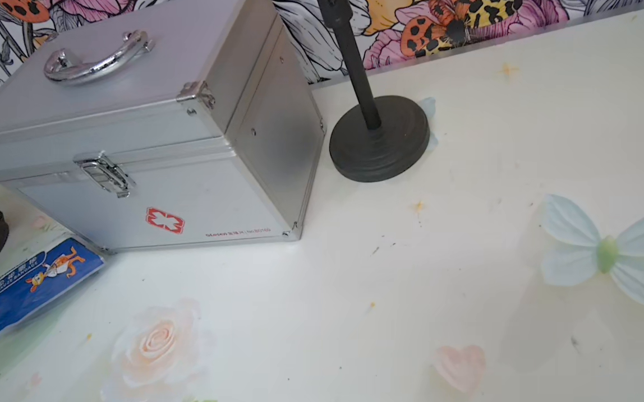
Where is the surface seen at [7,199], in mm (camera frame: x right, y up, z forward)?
(-456, -3, 648)

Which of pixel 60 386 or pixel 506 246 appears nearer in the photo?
pixel 506 246

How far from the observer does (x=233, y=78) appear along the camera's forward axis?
1.020ft

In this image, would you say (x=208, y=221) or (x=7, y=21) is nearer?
(x=208, y=221)

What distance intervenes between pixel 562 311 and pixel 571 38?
32.0cm

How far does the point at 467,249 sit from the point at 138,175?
285mm

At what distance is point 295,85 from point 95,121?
17.4 cm

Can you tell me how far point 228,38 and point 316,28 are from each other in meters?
0.239

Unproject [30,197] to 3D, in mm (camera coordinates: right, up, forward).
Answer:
(-269, 0, 409)

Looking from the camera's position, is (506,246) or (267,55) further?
(267,55)

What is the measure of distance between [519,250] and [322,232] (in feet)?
0.610

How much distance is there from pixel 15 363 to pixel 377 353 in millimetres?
386

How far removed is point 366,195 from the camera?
38.9 centimetres

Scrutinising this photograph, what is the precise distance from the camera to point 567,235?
0.277 metres

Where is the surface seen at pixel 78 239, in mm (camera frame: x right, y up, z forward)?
(-267, -44, 473)

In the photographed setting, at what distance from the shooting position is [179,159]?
327 mm

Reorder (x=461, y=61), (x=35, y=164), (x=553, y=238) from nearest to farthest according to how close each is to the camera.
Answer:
(x=553, y=238) < (x=35, y=164) < (x=461, y=61)

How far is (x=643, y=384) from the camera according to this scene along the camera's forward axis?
199mm

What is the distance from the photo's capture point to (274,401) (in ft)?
0.958

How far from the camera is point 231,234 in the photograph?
401 mm

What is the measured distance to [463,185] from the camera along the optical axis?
348 mm

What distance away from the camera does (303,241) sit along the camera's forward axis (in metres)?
0.382

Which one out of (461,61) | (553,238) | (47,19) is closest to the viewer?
(553,238)
